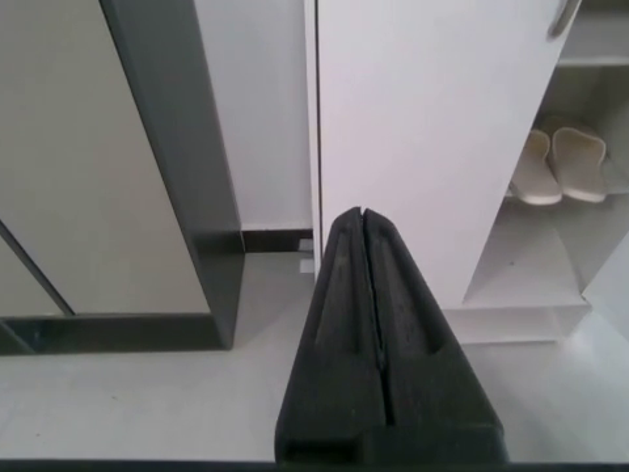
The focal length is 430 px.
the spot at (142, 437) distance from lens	77 cm.
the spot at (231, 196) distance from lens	89 cm.
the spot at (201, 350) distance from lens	87 cm.
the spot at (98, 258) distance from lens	64 cm.
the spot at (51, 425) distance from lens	79 cm.
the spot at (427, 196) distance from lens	56 cm.
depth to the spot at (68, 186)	54 cm.
